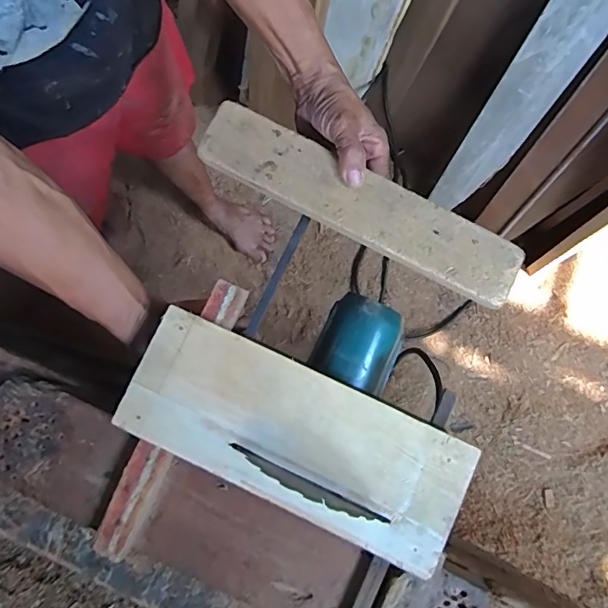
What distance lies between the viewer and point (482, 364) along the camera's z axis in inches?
47.95

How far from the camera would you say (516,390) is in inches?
48.14

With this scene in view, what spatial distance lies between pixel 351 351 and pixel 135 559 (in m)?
0.32

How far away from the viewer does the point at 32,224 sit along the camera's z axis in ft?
1.40

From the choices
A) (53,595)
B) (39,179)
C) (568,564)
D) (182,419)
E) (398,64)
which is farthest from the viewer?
(568,564)

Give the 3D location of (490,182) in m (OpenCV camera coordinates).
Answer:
(0.409, -0.266, 1.011)

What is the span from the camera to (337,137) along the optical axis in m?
0.44

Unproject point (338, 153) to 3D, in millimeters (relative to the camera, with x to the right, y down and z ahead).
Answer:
(33, -141, 442)

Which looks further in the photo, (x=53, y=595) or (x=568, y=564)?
(x=568, y=564)

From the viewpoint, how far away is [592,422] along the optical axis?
1224 millimetres

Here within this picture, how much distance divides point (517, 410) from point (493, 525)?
280 mm

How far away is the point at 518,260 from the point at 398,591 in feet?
1.10

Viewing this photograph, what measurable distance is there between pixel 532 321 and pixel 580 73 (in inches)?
25.68

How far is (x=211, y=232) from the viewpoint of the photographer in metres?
1.27

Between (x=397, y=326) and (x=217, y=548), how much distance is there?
290mm

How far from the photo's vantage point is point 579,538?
3.918 ft

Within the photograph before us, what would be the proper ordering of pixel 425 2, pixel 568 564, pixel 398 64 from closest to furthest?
pixel 425 2, pixel 398 64, pixel 568 564

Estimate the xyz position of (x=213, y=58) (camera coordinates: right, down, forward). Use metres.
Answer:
(-0.211, -0.578, 1.109)

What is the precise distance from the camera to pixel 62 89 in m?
0.52

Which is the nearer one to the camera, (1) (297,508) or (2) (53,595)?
(1) (297,508)

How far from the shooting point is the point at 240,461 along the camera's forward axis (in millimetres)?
484

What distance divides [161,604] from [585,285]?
46.24 inches

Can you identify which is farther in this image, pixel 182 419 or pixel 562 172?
pixel 562 172
